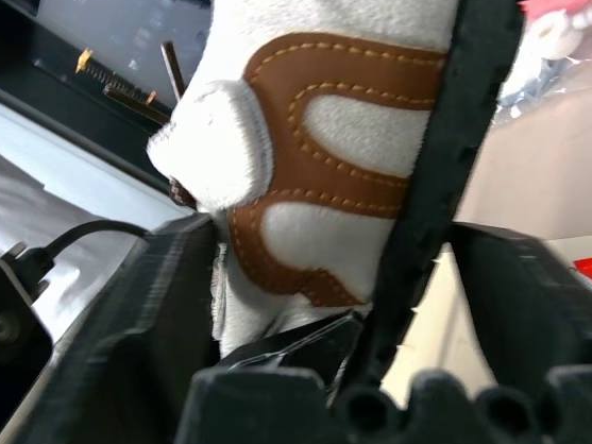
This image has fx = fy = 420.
Q: Which is further off, point (x=562, y=97) or point (x=251, y=40)?
A: point (x=562, y=97)
Q: Would you say point (x=338, y=343) sits under 0.2m away from the camera? Answer yes or no.
A: yes
Q: How far are point (x=338, y=343) and point (x=478, y=54) from each other in m? Just the number.
A: 0.070
Q: What's the 3D distance point (x=422, y=228) to point (x=251, y=40) in m? Just the number.
A: 0.051
Q: So how far away from us is point (x=478, y=54) in this picture in m? Just the number.
A: 0.076
Q: How far is point (x=562, y=97) to point (x=206, y=193) in m? Just the number.
A: 0.330
